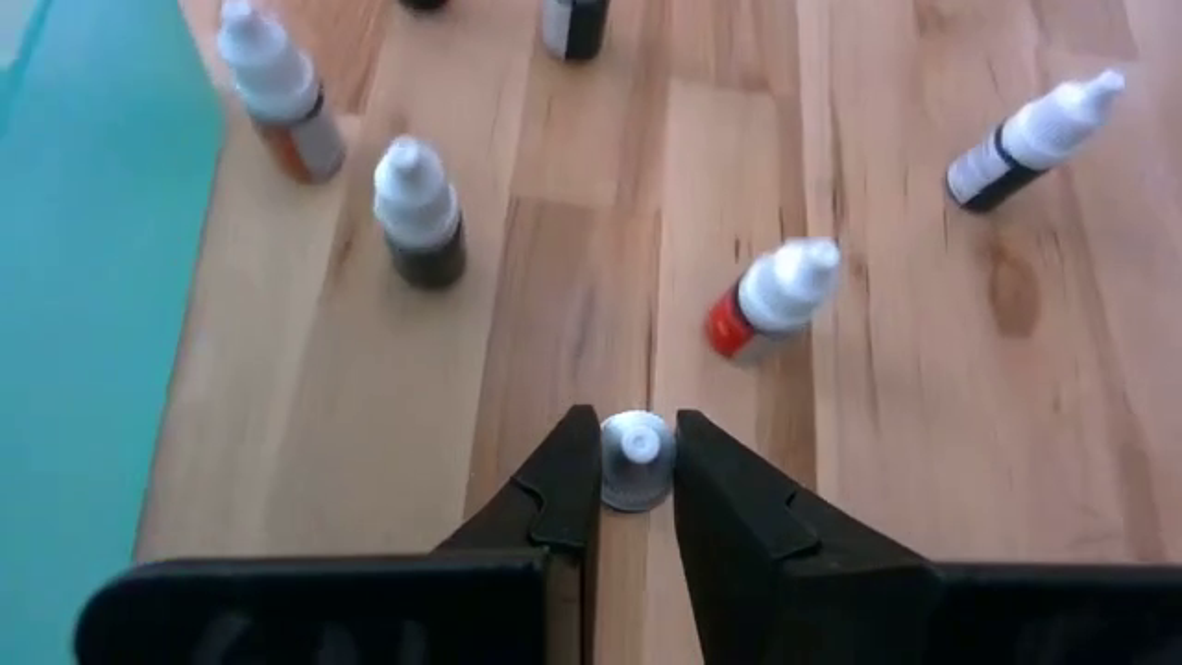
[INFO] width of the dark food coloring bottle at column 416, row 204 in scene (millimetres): 16
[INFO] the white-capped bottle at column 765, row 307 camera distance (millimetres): 133
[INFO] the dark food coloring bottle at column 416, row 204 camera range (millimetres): 120
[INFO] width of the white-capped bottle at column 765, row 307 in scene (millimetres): 18
